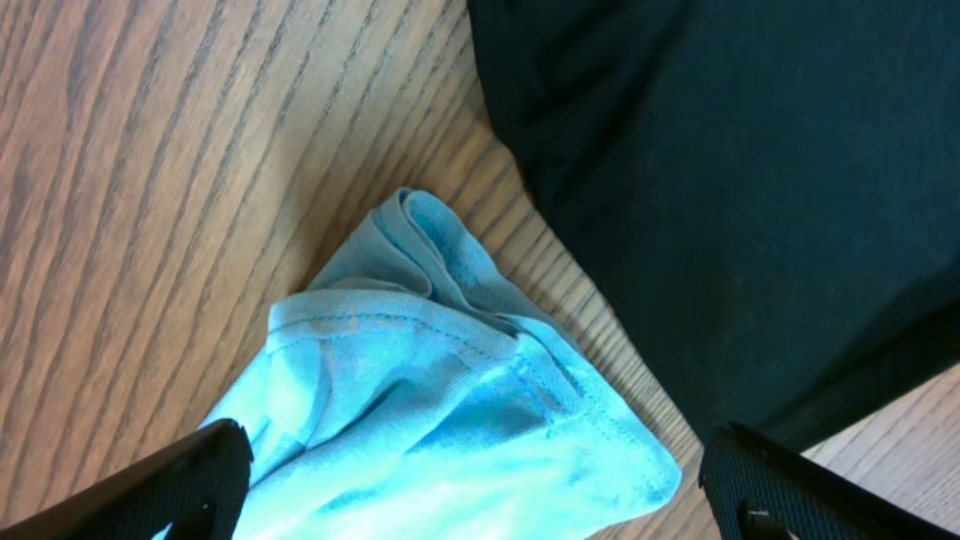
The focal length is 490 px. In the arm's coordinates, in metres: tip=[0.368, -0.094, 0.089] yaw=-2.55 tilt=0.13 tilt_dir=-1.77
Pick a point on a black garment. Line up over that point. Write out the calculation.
Black garment: at (728, 129)
Spot straight below the gripper: (456, 298)
Gap right in the picture ~ 0.097 m
Gap up in the picture ~ 0.054 m
Picture right, in the arm's axes = (cos(yaw), sin(yaw)) = (cos(-2.55), sin(-2.55)) = (-0.830, -0.558)
Picture up, in the arm's axes = (-sin(yaw), cos(yaw)) = (0.558, -0.830)
Move = gap right * picture right + gap up * picture up = 0.097 * (-0.830, -0.558) + 0.054 * (0.558, -0.830) = (-0.050, -0.099) m
Goal = tip + move = (0.368, -0.094) + (-0.050, -0.099) = (0.318, -0.193) m
Length of the move = sqrt((-0.050)**2 + (-0.099)**2) = 0.111 m
Already lined up (within 0.02 m)? 0.111 >= 0.02, so no
